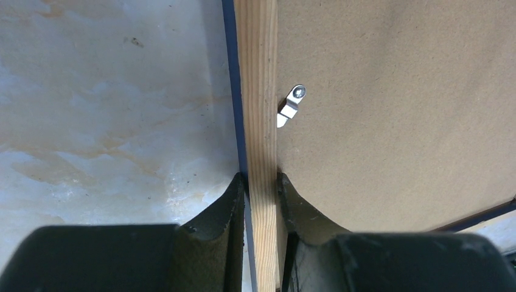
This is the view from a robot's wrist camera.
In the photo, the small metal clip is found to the right of the gripper.
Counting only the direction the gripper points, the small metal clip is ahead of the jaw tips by 1.6cm.
